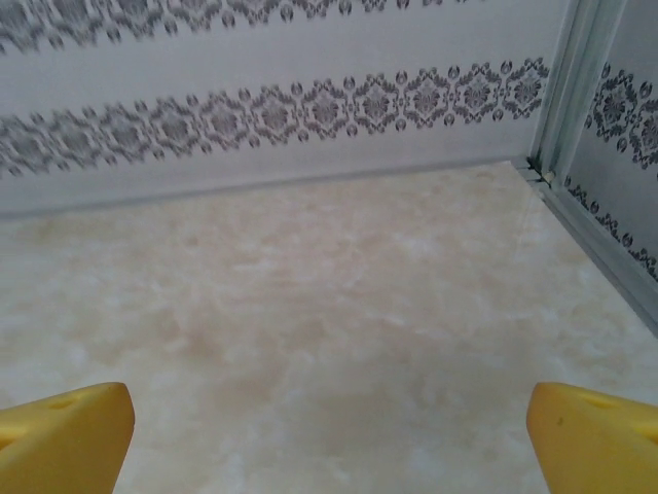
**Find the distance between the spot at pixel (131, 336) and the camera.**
Estimated at 33.4 cm.

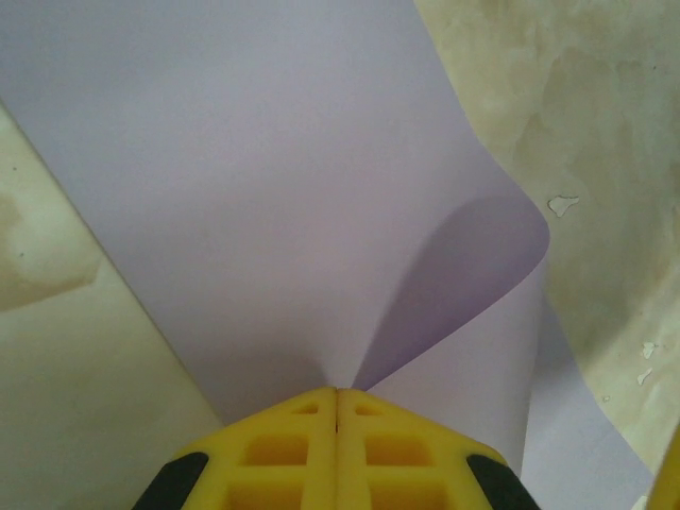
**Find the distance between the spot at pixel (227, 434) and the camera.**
Estimated at 7.1 cm.

